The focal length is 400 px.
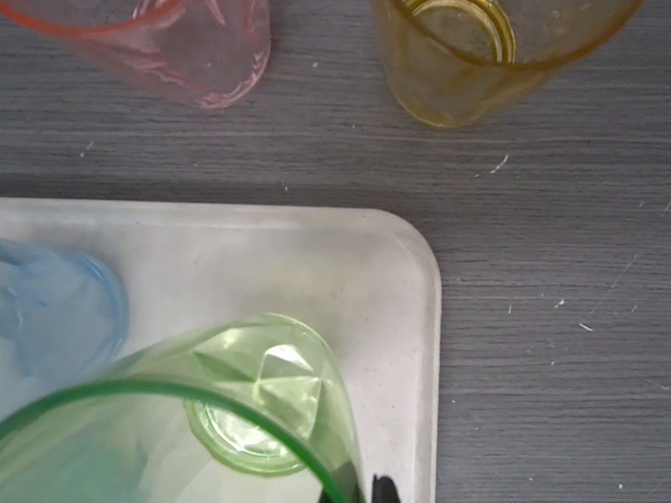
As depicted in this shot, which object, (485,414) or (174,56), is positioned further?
(485,414)

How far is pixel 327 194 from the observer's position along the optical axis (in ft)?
0.662

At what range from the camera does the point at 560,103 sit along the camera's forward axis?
19.0cm

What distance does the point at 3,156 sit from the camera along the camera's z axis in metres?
0.217

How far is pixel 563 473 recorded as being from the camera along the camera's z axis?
0.190m

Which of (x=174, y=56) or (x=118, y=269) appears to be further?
(x=118, y=269)

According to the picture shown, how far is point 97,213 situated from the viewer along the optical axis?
20.5 centimetres

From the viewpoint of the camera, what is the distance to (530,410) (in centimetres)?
19.1

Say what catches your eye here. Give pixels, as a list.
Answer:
- light green glass (150, 465)

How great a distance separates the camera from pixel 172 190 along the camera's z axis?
8.24 inches

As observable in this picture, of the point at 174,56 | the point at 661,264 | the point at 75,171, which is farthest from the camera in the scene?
the point at 75,171

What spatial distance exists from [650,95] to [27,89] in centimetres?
30.7

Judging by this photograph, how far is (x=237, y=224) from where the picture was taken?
0.663 feet

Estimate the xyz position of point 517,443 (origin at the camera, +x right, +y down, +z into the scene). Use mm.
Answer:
(94, 93, 192)

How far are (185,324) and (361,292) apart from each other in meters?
0.088

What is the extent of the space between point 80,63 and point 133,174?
0.055m

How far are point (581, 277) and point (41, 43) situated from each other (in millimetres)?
286

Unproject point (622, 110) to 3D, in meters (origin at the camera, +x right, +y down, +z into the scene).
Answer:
(0.145, -0.066, 0.187)
